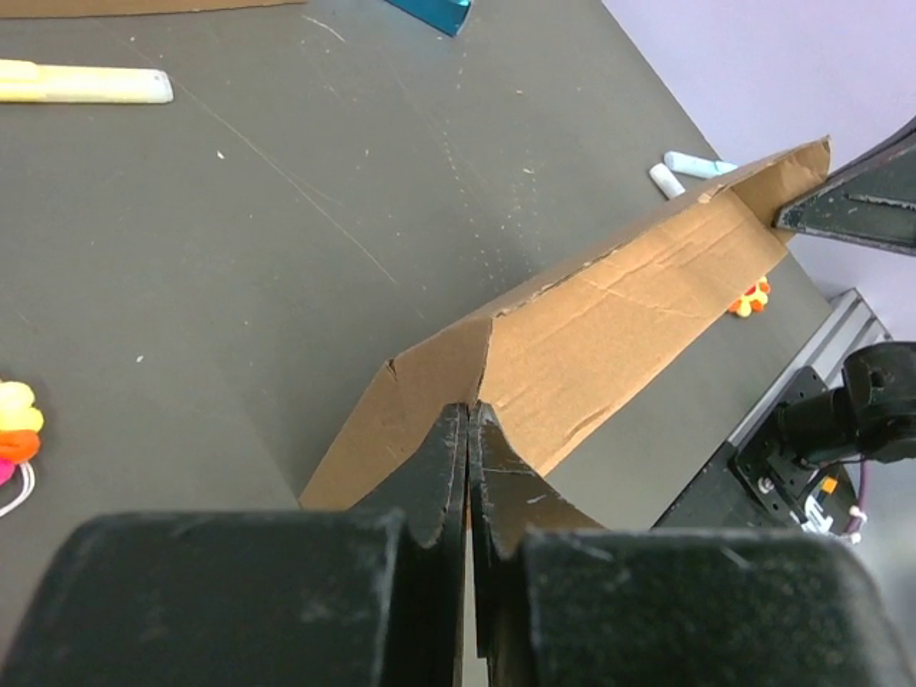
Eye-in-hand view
Which direction, left or right, aligns the end effector with the thicker cardboard box at [564, 347]?
Answer: Right.
How far ahead, along the approach direction, is the thicker cardboard box at [564, 347] from the gripper fingers?
Answer: Approximately 52 mm.
